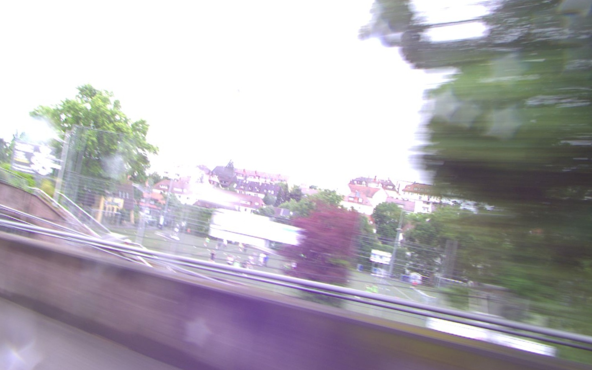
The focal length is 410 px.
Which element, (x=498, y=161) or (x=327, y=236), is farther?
(x=327, y=236)

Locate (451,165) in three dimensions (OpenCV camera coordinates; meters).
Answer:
(1.18, -0.14, 3.33)

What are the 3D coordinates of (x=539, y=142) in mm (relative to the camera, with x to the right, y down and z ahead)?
(1525, -250, 2784)

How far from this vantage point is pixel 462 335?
1758 cm

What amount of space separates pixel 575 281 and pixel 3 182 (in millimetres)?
24942

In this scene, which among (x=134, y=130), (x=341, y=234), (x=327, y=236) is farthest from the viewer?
(x=134, y=130)

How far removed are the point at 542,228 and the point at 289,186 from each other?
20.4 meters

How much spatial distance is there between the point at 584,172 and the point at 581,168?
0.48ft

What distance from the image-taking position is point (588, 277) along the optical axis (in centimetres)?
397

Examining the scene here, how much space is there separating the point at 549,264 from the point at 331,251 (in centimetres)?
1648

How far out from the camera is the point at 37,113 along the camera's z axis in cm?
5267

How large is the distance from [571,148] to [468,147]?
53.0 inches

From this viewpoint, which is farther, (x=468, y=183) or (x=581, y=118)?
(x=468, y=183)

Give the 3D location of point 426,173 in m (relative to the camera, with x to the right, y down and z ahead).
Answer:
(1.01, -0.07, 3.36)

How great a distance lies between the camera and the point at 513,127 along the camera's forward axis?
8.58ft

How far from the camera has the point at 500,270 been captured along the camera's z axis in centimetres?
2096

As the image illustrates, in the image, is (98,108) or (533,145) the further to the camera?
(98,108)

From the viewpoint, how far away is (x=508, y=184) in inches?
154

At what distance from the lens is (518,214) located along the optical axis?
4738mm

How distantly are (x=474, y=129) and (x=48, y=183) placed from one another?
28.2 m

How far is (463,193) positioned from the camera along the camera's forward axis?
346 centimetres

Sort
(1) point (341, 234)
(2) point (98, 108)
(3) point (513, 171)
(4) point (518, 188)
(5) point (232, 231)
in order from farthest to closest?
(2) point (98, 108)
(5) point (232, 231)
(1) point (341, 234)
(4) point (518, 188)
(3) point (513, 171)

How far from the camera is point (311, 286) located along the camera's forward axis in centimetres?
2109
